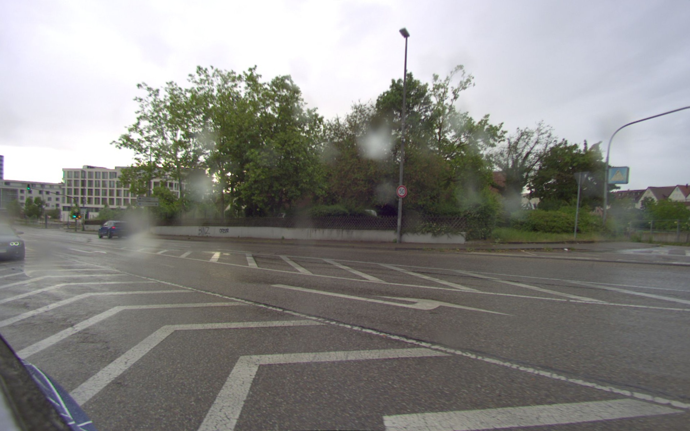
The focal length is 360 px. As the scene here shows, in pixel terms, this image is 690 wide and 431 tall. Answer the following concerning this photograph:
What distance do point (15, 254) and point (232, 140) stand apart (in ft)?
50.4

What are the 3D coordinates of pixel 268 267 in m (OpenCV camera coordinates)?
(-2.15, 1.59, 10.91)

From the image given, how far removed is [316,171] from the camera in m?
27.1

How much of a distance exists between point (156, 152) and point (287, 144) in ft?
48.7

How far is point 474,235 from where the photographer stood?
1636 centimetres

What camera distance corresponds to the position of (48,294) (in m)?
7.38

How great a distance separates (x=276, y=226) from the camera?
24850 mm

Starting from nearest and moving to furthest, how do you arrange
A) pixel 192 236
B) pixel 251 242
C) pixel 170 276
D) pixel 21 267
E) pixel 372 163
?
1. pixel 170 276
2. pixel 21 267
3. pixel 372 163
4. pixel 251 242
5. pixel 192 236

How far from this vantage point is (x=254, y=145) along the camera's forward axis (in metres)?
25.3

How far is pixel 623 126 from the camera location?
17335 mm

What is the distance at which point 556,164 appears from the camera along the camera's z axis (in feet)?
78.6

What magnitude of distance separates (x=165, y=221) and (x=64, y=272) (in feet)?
92.0

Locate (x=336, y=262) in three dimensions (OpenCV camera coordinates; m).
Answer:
(-0.09, 1.60, 12.19)

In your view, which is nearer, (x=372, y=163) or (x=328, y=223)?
(x=372, y=163)

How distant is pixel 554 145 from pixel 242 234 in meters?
23.4

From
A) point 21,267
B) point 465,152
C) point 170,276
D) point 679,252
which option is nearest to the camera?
point 170,276

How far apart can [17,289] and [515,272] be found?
11723 millimetres

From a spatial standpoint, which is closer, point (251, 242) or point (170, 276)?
point (170, 276)

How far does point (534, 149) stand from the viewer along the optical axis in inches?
906

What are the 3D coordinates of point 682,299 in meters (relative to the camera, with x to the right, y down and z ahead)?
(5.63, 1.36, 5.88)

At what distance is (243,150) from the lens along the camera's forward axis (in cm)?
2590

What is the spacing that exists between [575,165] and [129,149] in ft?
126

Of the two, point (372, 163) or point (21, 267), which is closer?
point (21, 267)
